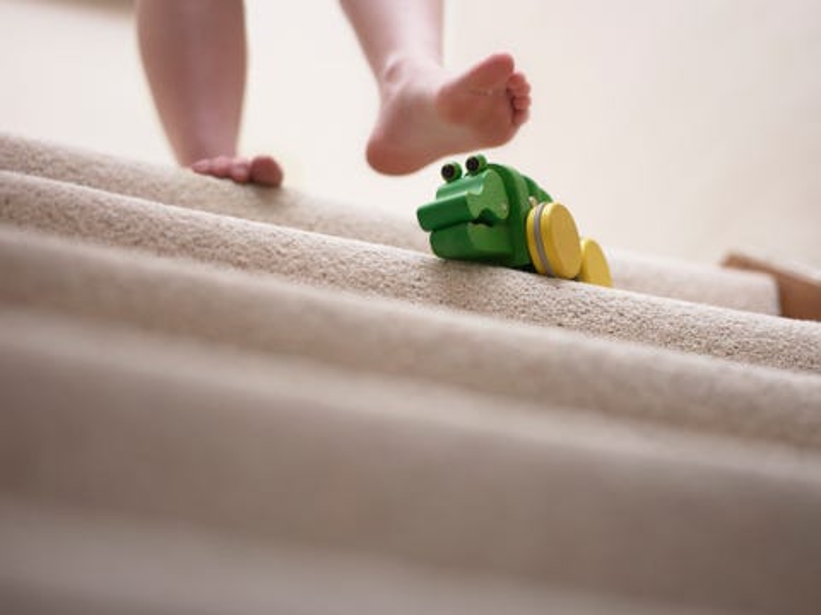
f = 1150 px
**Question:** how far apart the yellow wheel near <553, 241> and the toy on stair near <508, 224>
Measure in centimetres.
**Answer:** roughly 3.8 centimetres

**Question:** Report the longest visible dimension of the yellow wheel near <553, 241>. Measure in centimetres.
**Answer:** roughly 5.9 centimetres

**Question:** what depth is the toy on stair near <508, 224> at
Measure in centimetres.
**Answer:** roughly 87.7 centimetres

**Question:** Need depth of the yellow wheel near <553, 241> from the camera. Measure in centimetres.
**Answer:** roughly 86.1 centimetres

